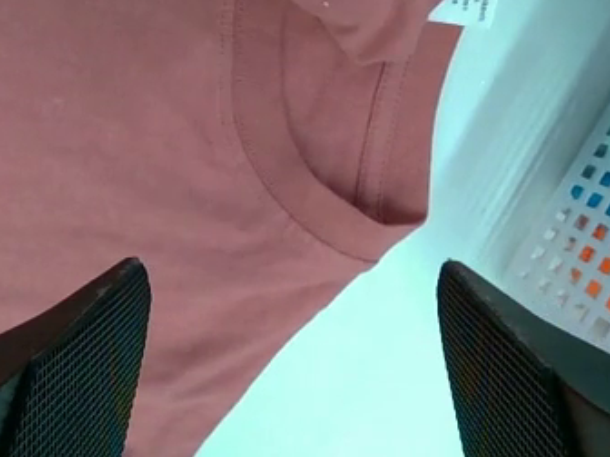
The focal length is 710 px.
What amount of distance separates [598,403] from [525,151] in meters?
0.257

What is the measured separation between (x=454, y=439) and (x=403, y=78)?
0.663ft

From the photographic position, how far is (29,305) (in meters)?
0.253

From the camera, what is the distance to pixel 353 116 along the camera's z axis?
0.896 ft

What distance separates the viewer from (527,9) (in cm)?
29.0

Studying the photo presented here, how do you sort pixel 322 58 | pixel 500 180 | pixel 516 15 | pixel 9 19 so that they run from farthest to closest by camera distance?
1. pixel 500 180
2. pixel 516 15
3. pixel 322 58
4. pixel 9 19

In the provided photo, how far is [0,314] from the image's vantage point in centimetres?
25.1

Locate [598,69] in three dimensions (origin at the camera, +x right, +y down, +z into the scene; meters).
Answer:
(0.133, -0.072, 0.317)

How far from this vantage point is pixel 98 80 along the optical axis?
231 mm

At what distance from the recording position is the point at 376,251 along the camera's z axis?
0.286m

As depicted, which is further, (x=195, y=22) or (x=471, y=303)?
(x=195, y=22)

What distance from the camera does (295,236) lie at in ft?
0.913

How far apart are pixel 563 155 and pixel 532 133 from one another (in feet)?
0.077

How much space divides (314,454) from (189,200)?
5.92 inches

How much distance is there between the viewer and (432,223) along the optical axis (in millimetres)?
315

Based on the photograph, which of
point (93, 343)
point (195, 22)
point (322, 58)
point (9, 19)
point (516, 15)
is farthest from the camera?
point (516, 15)

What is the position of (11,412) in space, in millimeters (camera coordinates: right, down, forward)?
(-33, 20, 80)

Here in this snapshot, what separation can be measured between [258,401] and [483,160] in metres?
0.145

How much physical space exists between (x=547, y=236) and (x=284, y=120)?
0.449ft

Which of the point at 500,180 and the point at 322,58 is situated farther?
the point at 500,180

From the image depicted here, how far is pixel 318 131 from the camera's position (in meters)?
0.270

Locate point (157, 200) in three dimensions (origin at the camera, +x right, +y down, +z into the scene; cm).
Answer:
(-5.3, -1.0, 25.6)

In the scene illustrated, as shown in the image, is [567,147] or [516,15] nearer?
[516,15]
